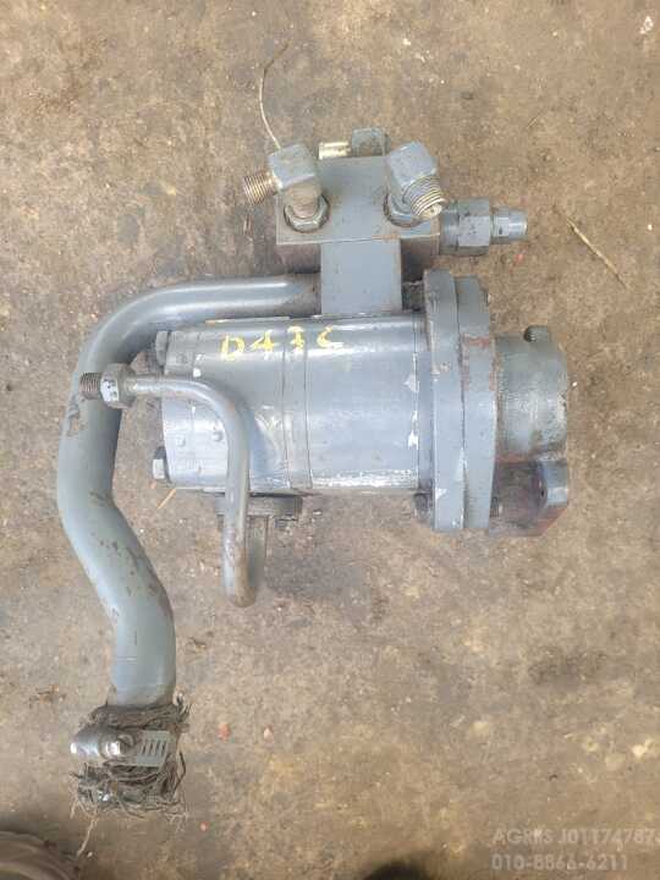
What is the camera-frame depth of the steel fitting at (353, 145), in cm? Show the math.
Opposite edges: (318, 146), (388, 140)
True span across the line of sight ≈ 4.3 cm
Span in pixels = √((388 - 318)² + (146 - 140)²) = 70 px
Focal length ≈ 660 px
Depth = focal length · true span / span in pixels = 660 · 4.3 / 70 = 40.5 cm
